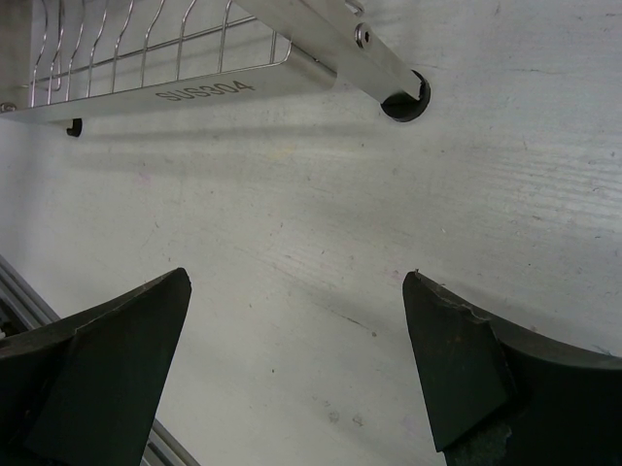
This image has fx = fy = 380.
### Quick one: depth of the spot at pixel (348, 31)?
A: 12.8 centimetres
B: 19.0 centimetres
C: 8.6 centimetres
A

### Quick one: depth of the spot at pixel (71, 123)?
A: 41.8 centimetres
B: 69.2 centimetres
A

### Quick one: depth of the spot at pixel (454, 229)?
A: 32.8 centimetres
B: 9.3 centimetres
C: 17.5 centimetres
D: 61.5 centimetres
C

### Quick one: depth of the spot at pixel (97, 297)?
A: 18.3 centimetres
B: 38.3 centimetres
B

### Quick one: depth of the spot at pixel (474, 333)?
A: 15.9 centimetres
B: 28.9 centimetres
C: 8.7 centimetres
D: 4.8 centimetres
C

### Quick one: depth of the spot at pixel (542, 198)?
A: 15.4 centimetres
B: 33.4 centimetres
A

### How much distance separates the camera from the spot at pixel (356, 112)?
A: 20.7 centimetres
B: 13.1 centimetres
A

### What distance separates the spot at pixel (542, 198) from the spot at pixel (348, 31)?
A: 7.2 centimetres
B: 14.3 centimetres
C: 10.1 centimetres
D: 5.1 centimetres
C

